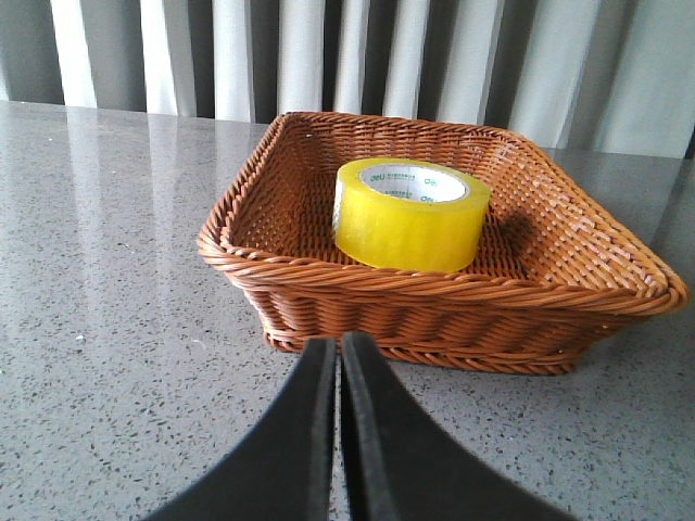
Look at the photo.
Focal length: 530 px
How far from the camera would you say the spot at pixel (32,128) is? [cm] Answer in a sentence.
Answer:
Measured from the camera, the spot at pixel (32,128) is 62.6 centimetres away.
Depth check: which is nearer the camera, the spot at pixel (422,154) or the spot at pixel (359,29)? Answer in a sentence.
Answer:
Comparing the spot at pixel (422,154) with the spot at pixel (359,29), the nearer to the camera is the spot at pixel (422,154).
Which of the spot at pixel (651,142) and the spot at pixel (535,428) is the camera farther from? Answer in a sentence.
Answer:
Checking the spot at pixel (651,142) against the spot at pixel (535,428), the farther from the camera turns out to be the spot at pixel (651,142).
